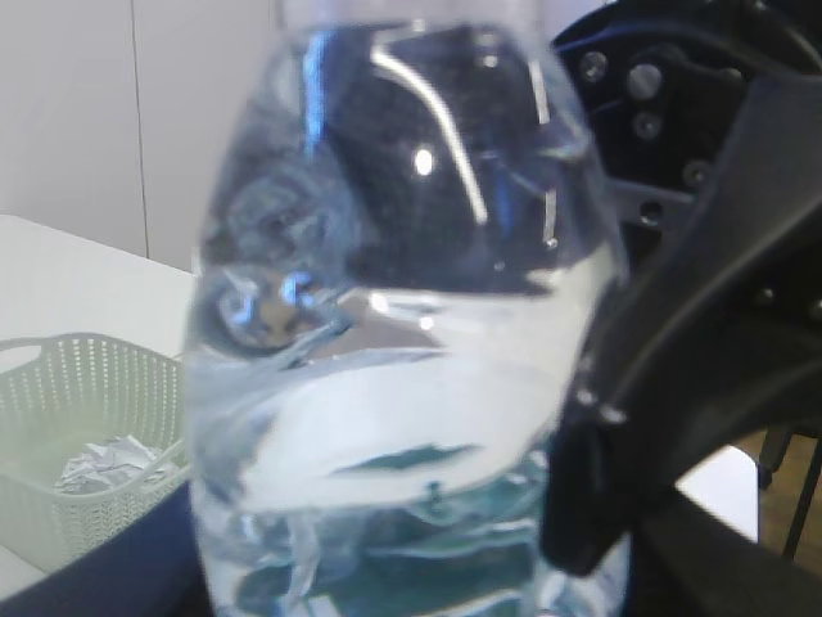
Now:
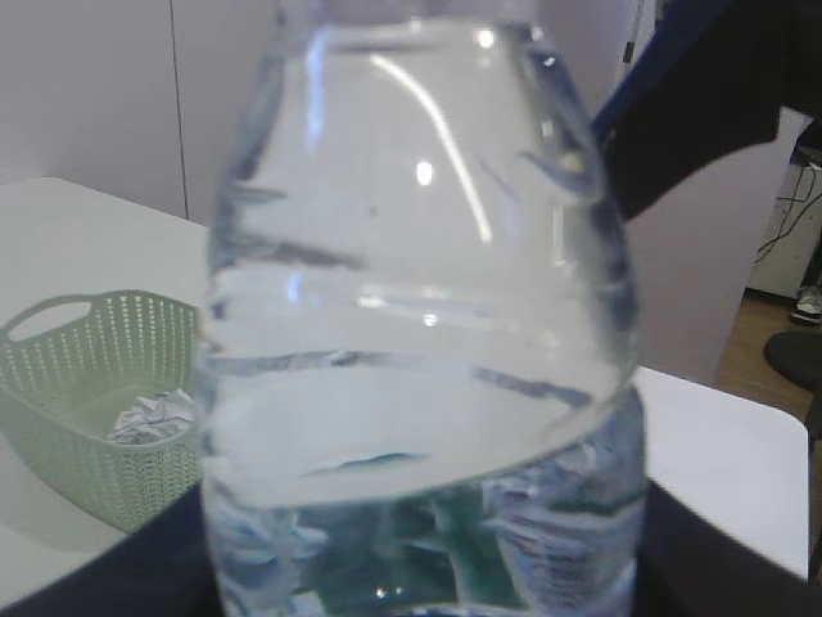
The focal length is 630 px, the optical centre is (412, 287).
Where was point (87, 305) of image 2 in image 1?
[38, 348]
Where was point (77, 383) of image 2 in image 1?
[24, 429]
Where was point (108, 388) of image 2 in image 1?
[57, 434]
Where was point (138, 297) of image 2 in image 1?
[90, 340]
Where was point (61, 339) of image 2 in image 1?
[9, 384]
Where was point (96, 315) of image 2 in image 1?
[47, 359]
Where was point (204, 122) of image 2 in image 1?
[168, 162]
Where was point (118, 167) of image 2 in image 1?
[77, 206]
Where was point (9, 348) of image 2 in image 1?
out of view
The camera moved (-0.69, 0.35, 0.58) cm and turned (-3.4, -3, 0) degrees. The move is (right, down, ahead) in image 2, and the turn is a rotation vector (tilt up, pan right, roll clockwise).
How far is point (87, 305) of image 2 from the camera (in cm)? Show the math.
In image 1: (38, 348)
Lens distortion: small
With the camera's turn undone = (38, 348) rotated by (3.4, 3, 0) degrees = (83, 309)
Shift in x = 83 − 87 = -4 px, too small to triangulate
Depth by eye ≈ 54.3 cm
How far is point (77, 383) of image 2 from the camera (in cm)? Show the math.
In image 1: (24, 429)
Lens distortion: small
With the camera's turn undone = (24, 429) rotated by (3.4, 3, 0) degrees = (72, 387)
Shift in x = 72 − 77 = -5 px, too small to triangulate
Depth by eye ≈ 54.4 cm
